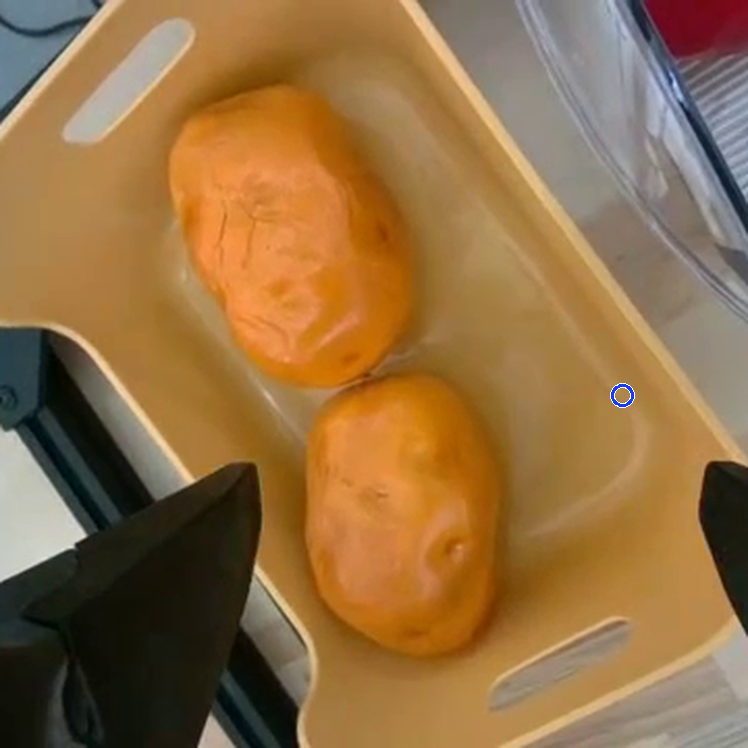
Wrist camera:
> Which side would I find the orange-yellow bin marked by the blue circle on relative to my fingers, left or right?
In this image, the orange-yellow bin marked by the blue circle sits on the gripper's right.
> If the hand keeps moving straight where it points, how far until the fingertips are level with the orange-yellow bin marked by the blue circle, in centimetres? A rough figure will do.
For the fingertips to be even with the orange-yellow bin marked by the blue circle, the arm must advance 11 centimeters.
